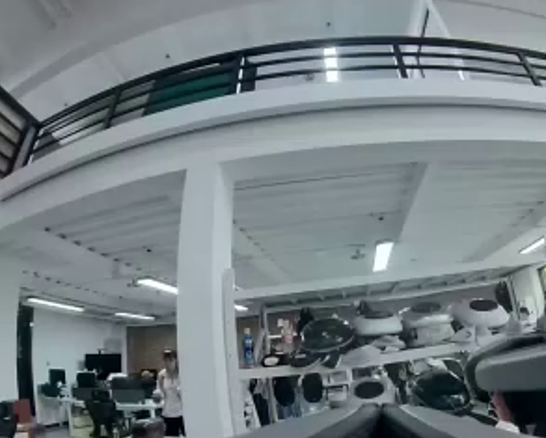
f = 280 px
**Does the camera see point (x=218, y=347) from a shorter distance than point (x=520, y=161)? Answer in JSON.**
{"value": true}

**How far does point (x=364, y=343) lie from the point of view of this shot, in feet? Answer in JSON.**
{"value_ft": 4.5}

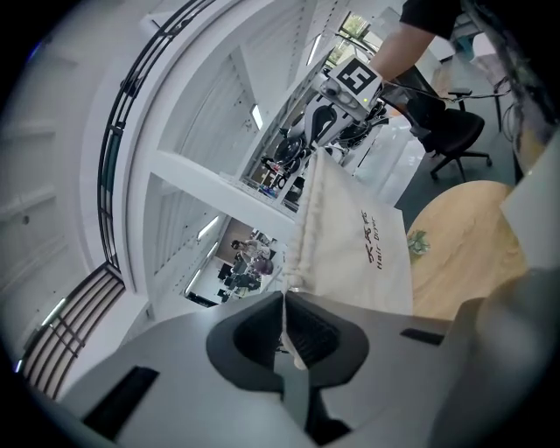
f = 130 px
**Does the camera see point (x=232, y=234) from a shorter distance than point (x=171, y=230)? Answer in JSON.**
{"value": false}

**How far does point (x=280, y=220) lie from the point of view of this shot, in feet? Answer in JSON.**
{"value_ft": 3.8}

